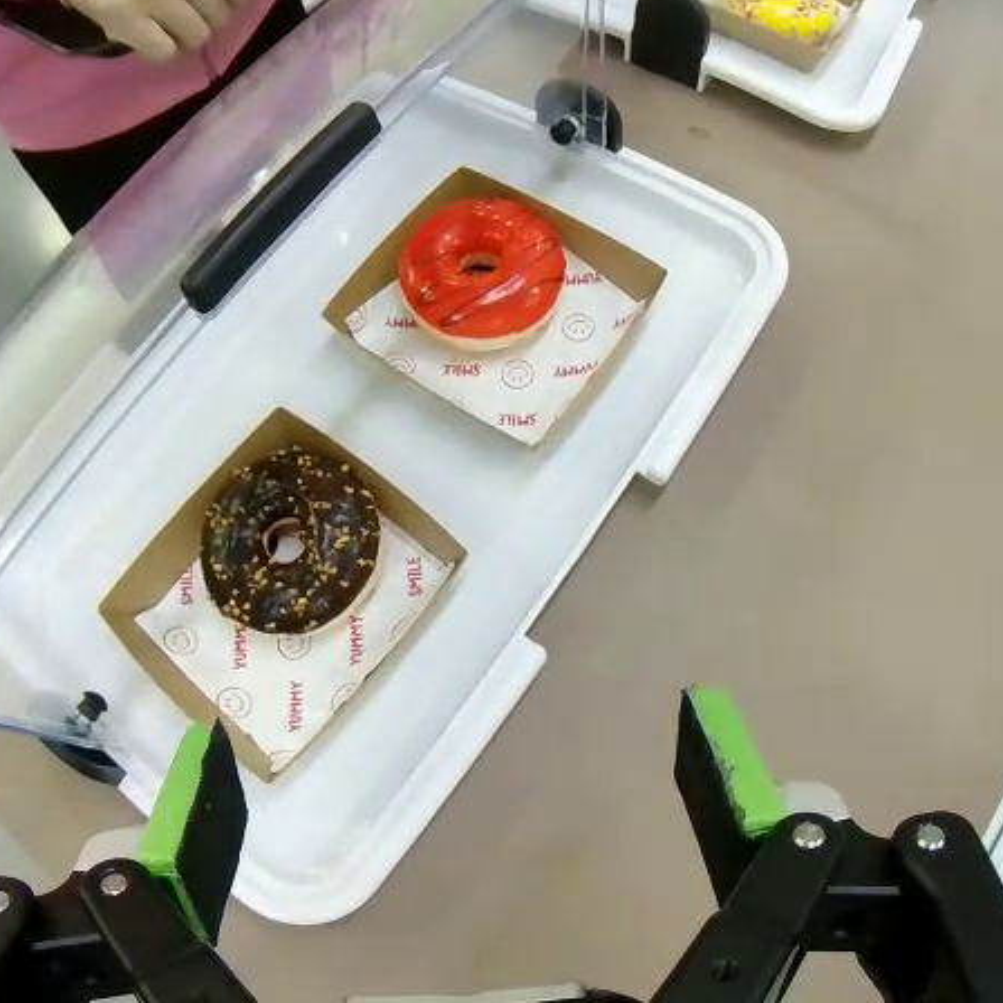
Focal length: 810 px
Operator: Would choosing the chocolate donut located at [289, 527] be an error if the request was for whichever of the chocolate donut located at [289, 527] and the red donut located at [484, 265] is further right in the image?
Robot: yes
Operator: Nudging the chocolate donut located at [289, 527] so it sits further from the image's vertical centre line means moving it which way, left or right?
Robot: left
